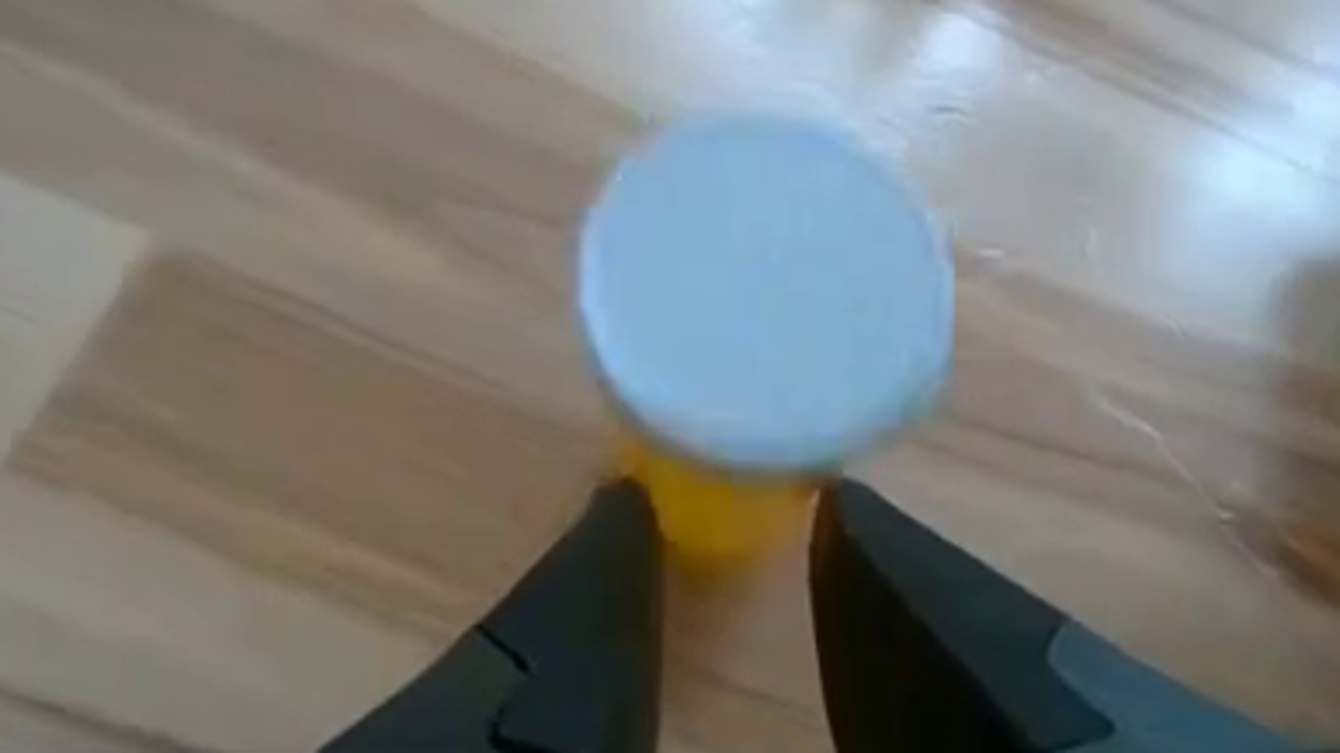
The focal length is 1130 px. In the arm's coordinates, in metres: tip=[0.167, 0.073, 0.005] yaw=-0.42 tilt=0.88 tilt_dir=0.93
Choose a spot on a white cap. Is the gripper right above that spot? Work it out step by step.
White cap: pixel (765, 286)
Going straight down, the gripper lands at: (750, 526)
Gap right in the image ≈ -0.012 m
Gap up in the image ≈ 0.005 m
Image right, in the arm's axes = (cos(yaw), sin(yaw)) = (cos(-0.42), sin(-0.42)) = (0.913, -0.408)
Image up, in the arm's axes = (-sin(yaw), cos(yaw)) = (0.408, 0.913)
Move = gap right · image right + gap up · image up = -0.012 · (0.913, -0.408) + 0.005 · (0.408, 0.913) = (-0.009, 0.009) m
New position = tip + move = (0.167, 0.073) + (-0.009, 0.009) = (0.158, 0.082) m
Length of the move = √((-0.009)² + 0.009²) = 0.013 m
Lined up (within 0.02 m)? 0.013 < 0.02, so yes
